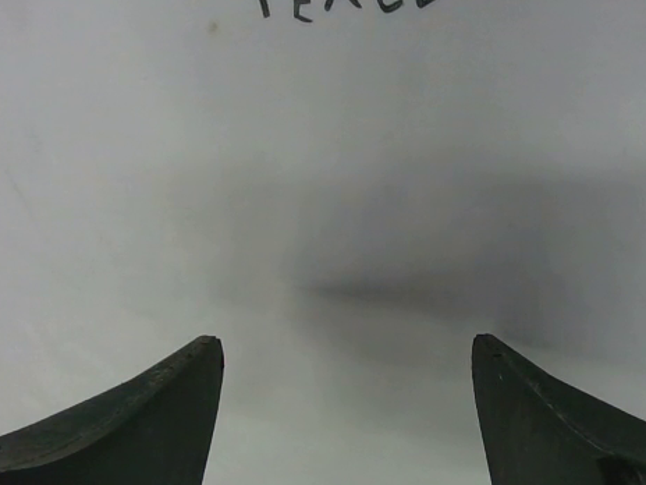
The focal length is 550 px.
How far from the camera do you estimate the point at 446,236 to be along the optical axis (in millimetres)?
149

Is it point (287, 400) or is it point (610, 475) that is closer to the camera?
point (610, 475)

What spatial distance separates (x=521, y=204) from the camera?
138 millimetres

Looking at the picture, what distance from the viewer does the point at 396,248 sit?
0.156 meters

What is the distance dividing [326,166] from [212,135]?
3.6cm

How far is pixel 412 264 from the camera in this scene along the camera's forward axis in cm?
15.5

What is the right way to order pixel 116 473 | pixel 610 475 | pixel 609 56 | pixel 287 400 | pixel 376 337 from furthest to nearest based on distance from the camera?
pixel 287 400 > pixel 376 337 > pixel 609 56 > pixel 116 473 > pixel 610 475

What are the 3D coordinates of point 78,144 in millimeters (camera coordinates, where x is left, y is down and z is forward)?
(79, -32, 186)

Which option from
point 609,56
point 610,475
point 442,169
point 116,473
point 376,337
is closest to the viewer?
point 610,475

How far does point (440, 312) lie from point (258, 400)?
80 millimetres

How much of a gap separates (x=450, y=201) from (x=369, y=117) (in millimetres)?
31

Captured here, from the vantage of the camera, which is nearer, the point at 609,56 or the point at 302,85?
the point at 609,56

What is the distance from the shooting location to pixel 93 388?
0.231m

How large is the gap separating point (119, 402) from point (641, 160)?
0.406ft

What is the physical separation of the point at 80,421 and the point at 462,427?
118 mm

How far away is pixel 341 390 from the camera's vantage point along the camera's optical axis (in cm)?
18.2

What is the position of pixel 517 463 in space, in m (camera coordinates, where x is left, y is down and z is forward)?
(-0.038, 0.043, 0.100)

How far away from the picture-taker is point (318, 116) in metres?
0.151

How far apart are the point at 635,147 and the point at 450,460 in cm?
11.2

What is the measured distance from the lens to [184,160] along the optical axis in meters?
0.173

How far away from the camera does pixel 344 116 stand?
0.148 metres

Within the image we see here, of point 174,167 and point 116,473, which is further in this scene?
point 174,167

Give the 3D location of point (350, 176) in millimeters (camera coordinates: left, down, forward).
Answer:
(-8, -18, 153)
